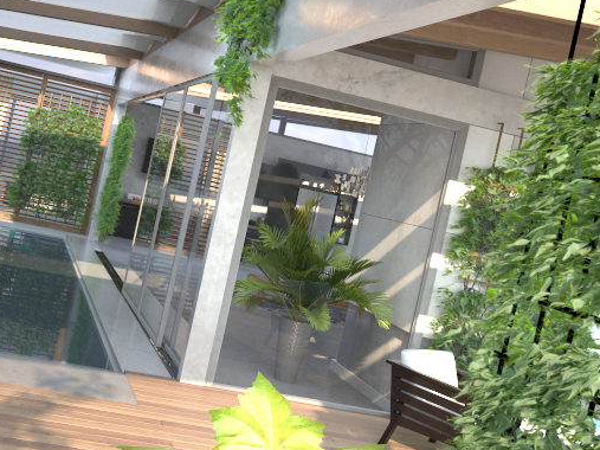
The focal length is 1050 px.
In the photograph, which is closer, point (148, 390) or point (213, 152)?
point (148, 390)

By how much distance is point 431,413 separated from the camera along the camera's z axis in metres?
7.76

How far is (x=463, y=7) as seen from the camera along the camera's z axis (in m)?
4.74

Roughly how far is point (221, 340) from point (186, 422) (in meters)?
1.48

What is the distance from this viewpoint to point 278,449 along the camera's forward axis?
1.27 meters

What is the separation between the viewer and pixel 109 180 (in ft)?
65.8

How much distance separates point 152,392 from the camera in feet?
26.4

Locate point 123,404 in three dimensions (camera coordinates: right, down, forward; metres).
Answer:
(-1.26, 1.28, 7.46)

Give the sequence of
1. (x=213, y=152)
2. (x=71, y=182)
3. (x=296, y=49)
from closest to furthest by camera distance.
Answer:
(x=296, y=49)
(x=213, y=152)
(x=71, y=182)

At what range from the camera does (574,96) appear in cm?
348

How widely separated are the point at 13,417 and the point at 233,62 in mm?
3518

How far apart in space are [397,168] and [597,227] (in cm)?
594

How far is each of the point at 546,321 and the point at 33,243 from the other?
15.8 metres

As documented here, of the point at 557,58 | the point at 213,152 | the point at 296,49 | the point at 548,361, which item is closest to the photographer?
the point at 548,361

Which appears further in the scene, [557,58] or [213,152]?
[213,152]

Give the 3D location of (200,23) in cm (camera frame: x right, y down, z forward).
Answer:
(-112, -228, 1179)

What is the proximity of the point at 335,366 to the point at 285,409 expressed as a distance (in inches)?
309

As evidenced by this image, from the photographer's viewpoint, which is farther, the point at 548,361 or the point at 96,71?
the point at 96,71

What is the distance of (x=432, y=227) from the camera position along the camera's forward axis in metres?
9.22

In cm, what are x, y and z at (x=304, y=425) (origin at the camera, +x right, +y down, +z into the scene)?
(1, 25, 132)

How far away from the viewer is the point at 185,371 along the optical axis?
8700 mm

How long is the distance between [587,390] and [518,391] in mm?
226

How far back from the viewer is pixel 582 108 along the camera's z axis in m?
3.35
